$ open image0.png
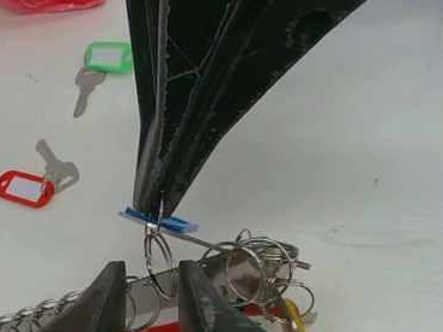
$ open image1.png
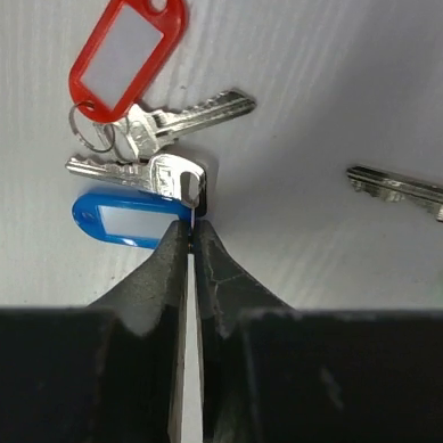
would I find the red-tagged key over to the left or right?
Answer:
left
